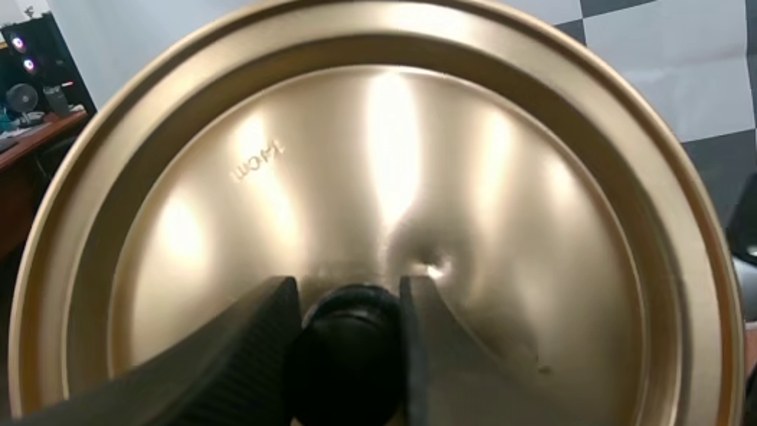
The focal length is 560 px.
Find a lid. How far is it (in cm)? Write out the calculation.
Position in the image: (369, 133)
Opposite edges: (57, 178), (730, 266)
Size in pixels = √((730 − 57)² + (266 − 178)²) = 679 px
True size ≈ 17.2 cm
Depth = focal length × true size ÷ size in pixels = 560 × 17.2 ÷ 679 = 14.2 cm
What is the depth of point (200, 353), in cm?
8.5
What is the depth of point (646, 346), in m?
0.144
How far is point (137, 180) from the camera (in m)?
0.151
